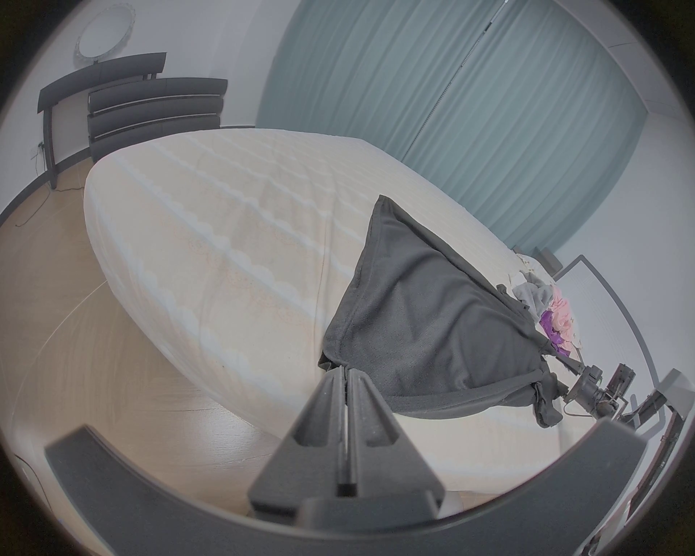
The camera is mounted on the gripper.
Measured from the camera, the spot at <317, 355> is fourteen centimetres away.
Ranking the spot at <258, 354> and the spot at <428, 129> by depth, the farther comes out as the spot at <428, 129>.
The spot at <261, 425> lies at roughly fourteen centimetres from the camera.
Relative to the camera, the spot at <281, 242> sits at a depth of twenty centimetres.
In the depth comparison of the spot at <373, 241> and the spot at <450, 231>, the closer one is the spot at <373, 241>.
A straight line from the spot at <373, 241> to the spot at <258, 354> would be twenty-two centimetres long.
